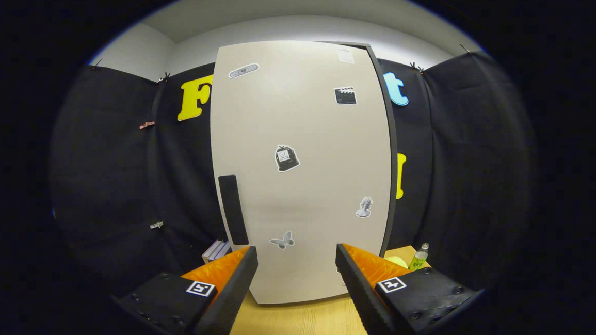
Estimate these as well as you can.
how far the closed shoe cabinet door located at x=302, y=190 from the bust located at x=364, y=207 5.3 inches
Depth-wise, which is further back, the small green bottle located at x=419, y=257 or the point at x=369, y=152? the small green bottle located at x=419, y=257
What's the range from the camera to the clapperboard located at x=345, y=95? 11.4 inches
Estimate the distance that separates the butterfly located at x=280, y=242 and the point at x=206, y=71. 41.4 inches
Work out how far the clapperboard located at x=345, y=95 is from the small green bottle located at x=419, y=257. 27.0 inches
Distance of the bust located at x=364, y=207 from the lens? 12.3 inches
